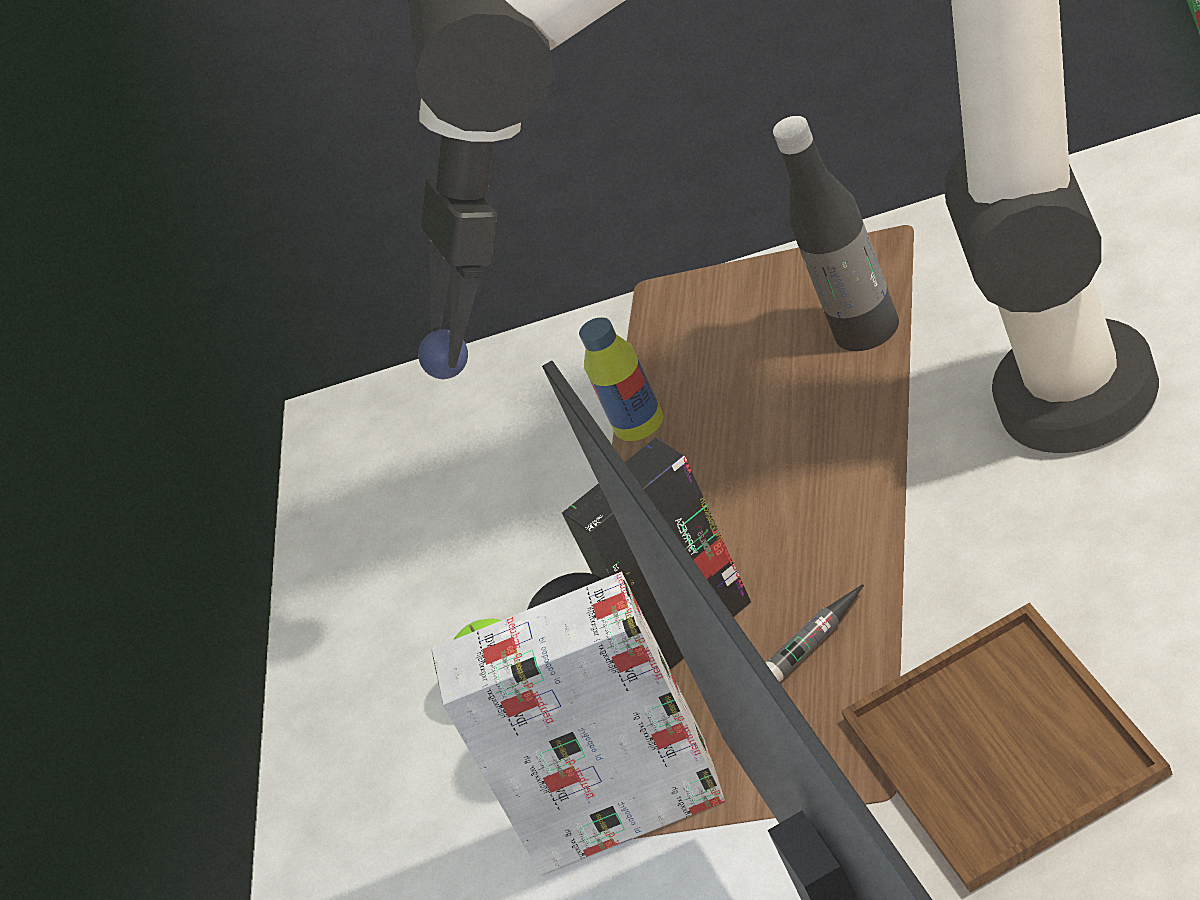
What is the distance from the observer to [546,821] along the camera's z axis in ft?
6.879

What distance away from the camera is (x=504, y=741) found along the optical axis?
6.687 ft

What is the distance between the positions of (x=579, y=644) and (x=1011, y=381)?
50.8 cm

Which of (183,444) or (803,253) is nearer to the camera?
(803,253)

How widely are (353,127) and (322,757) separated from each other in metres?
2.321

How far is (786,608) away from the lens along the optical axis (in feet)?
7.380

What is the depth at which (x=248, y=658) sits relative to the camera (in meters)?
3.624

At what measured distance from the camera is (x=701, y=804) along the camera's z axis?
6.944ft

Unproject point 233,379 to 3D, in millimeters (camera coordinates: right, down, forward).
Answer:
(-543, -104, 4097)

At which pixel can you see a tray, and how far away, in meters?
(1004, 746), 2.059 meters

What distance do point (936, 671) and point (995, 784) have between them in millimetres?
129

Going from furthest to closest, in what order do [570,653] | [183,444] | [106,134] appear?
[106,134], [183,444], [570,653]

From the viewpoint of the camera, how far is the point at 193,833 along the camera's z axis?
342.0cm

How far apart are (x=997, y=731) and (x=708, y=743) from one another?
0.235m

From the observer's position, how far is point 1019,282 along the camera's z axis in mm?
2156

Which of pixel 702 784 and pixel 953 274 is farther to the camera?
pixel 953 274

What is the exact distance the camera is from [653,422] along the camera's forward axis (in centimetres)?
246.5

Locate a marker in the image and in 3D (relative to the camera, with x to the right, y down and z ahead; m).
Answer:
[810,636], at (0.167, 0.148, 2.194)

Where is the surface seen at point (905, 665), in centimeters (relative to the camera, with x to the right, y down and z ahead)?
(23.9, 16.8, 216.0)
